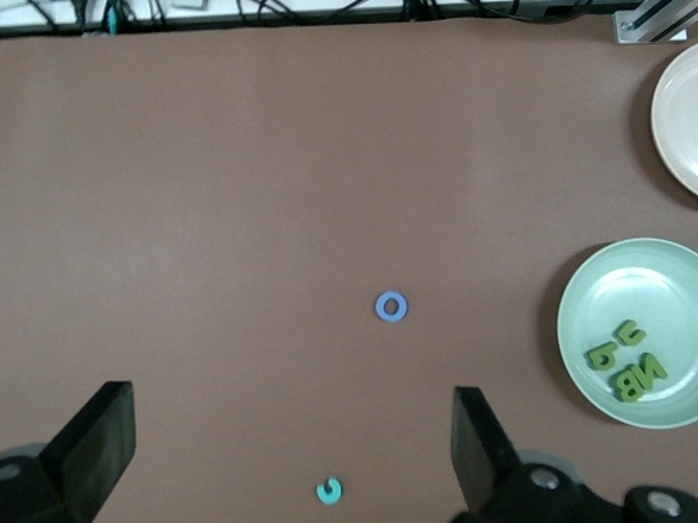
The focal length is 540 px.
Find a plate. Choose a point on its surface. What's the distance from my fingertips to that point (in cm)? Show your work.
Where the fingertips would meet: at (294, 412), depth ≈ 16.4 cm
Plate: at (654, 285), depth ≈ 59.1 cm
Ahead = object depth - fingertip depth = 59.1 - 16.4 = 42.7 cm
Right of the fingertips ≈ 36.9 cm
Down from the fingertips ≈ 2.2 cm
Distance = sqrt(ahead^2 + right^2 + down^2) = sqrt(42.7^2 + 36.9^2 + 2.2^2) = 56.5 cm
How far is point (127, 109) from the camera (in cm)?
62.8
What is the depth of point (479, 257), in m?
0.603
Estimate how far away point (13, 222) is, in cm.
61.3
